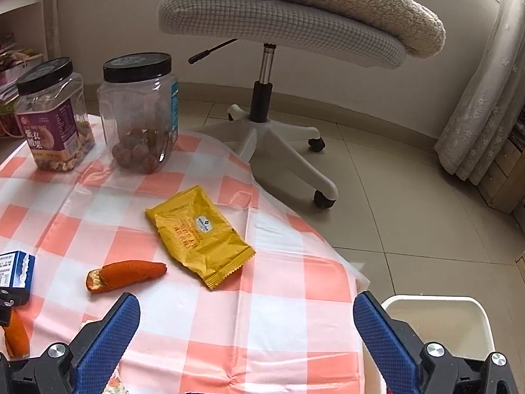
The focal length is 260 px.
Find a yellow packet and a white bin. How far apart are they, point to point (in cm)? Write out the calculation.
Yellow packet: pixel (197, 235), depth ≈ 28.3 cm
White bin: pixel (457, 322), depth ≈ 28.1 cm
Offset across the image ≈ 39.5 cm
Depth offset = 28.3 - 28.1 = 0.2 cm
Straight-line distance = √(offset across the image² + depth offset²) = √(39.5² + 0.2²) = 39.5 cm
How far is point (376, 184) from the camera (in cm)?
86.8
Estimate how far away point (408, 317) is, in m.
0.28
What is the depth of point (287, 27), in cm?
29.9
